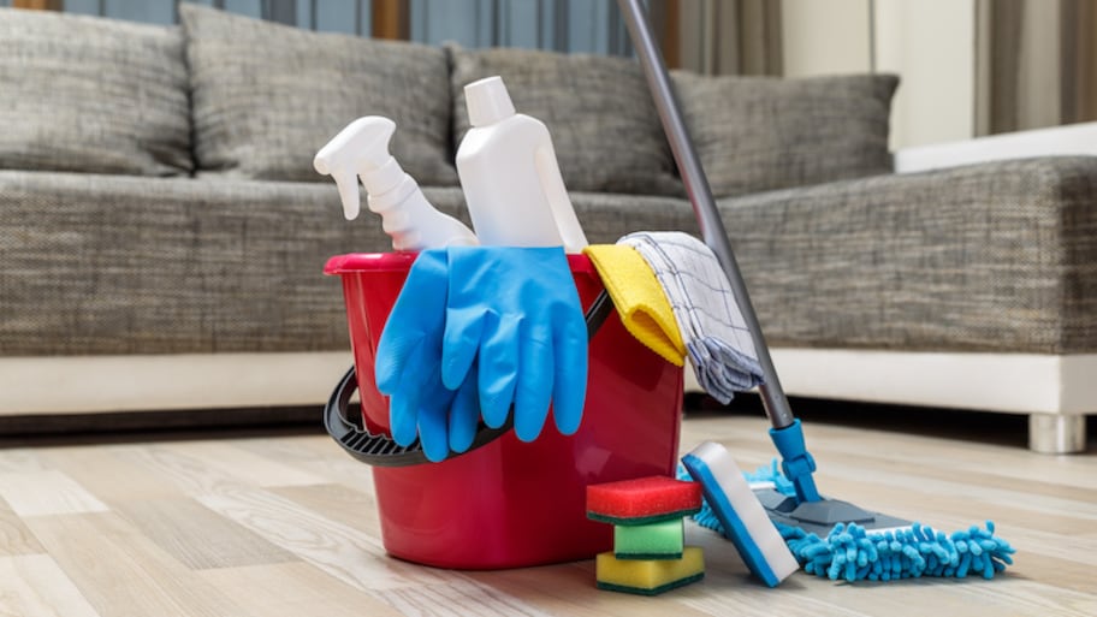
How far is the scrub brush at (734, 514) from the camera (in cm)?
91.4
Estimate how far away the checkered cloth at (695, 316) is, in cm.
97.5
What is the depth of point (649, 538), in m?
0.884
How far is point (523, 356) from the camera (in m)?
0.874
